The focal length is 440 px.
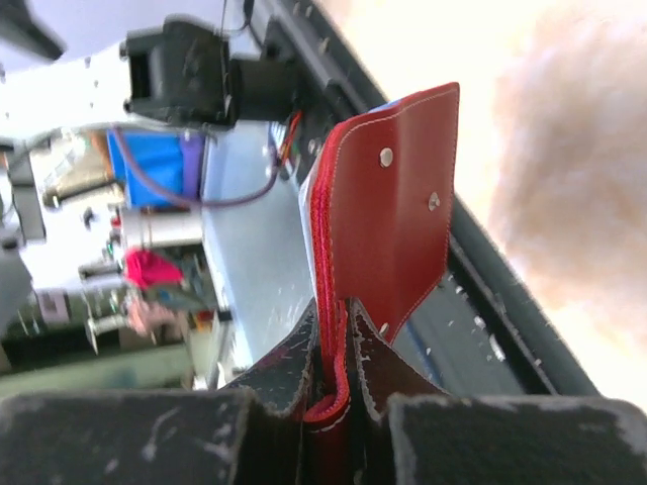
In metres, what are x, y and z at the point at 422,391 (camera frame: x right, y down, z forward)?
(0.017, 0.026, 0.074)

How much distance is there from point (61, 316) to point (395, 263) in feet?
13.035

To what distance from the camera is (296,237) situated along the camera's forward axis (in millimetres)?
484

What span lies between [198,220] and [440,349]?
764 millimetres

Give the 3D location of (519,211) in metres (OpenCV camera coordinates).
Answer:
(0.101, -0.016, 0.220)

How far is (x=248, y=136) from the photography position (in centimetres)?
61.2

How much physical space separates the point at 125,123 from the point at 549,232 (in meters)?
0.342

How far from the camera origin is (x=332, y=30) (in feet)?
1.282

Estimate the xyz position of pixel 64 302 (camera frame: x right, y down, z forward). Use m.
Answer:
(-1.981, 0.462, 3.446)

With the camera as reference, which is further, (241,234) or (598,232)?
(241,234)

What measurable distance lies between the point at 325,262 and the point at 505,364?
176 millimetres

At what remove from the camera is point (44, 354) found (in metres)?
4.983

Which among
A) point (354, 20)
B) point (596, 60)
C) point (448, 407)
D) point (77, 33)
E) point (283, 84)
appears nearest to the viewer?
point (448, 407)

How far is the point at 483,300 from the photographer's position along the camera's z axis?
0.850 ft

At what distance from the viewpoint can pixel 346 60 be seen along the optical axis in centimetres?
37.7

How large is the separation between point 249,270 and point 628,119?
0.559 metres

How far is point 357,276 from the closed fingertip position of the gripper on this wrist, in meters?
0.015

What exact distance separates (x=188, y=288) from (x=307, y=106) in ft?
12.018

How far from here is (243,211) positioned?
0.671 m

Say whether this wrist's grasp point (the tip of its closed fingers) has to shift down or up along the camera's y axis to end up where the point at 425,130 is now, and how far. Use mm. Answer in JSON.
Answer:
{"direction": "up", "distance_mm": 63}

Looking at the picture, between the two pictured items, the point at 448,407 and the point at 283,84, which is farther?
the point at 283,84

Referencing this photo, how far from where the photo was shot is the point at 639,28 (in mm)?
160

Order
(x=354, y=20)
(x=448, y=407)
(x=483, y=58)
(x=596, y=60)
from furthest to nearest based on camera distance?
(x=354, y=20) > (x=483, y=58) > (x=596, y=60) > (x=448, y=407)

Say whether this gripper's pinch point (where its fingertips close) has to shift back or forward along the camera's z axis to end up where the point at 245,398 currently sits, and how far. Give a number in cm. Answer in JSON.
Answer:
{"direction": "back", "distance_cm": 11.4}

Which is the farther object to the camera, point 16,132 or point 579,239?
point 16,132

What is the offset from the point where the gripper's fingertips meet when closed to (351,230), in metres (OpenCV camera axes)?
(0.003, -0.025, -0.018)

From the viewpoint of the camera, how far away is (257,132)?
0.576 m
